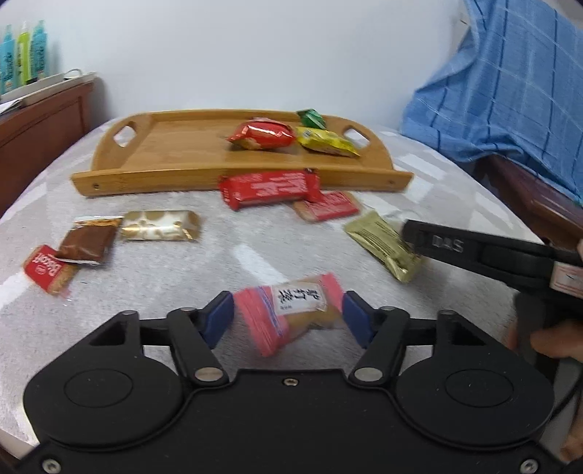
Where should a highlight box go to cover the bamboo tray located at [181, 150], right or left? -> Left
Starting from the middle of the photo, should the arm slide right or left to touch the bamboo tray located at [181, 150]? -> Left
